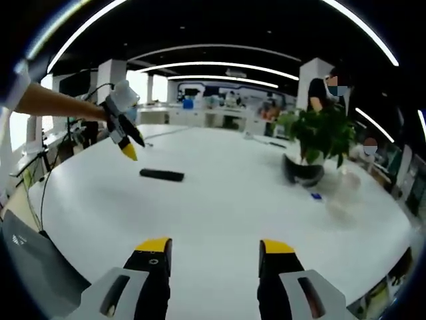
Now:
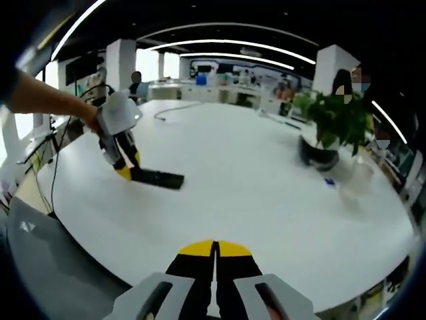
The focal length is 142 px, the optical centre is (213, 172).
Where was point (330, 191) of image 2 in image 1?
[317, 205]
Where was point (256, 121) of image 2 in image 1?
[242, 144]
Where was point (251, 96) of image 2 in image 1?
[237, 118]
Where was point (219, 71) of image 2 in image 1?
[206, 93]
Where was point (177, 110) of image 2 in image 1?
[165, 135]
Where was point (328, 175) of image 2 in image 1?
[314, 190]
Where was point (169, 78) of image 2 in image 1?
[157, 101]
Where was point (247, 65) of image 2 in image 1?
[232, 86]
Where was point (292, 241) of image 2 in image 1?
hidden
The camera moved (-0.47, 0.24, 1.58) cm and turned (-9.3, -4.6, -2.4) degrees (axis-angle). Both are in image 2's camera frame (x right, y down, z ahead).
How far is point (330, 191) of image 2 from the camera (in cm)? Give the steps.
Match in image 1: (317, 205)
Lens distortion: too large to triangulate
Depth ≈ 32.0 cm
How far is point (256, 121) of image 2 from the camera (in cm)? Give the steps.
Match in image 1: (242, 144)
Lens distortion: too large to triangulate
Depth ≈ 73.1 cm
